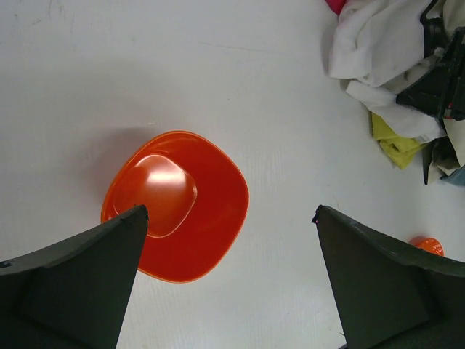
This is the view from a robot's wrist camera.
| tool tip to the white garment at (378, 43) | 369mm |
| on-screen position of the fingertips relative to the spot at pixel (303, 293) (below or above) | above |
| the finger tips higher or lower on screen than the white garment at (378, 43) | lower |
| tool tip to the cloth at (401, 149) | 410mm |
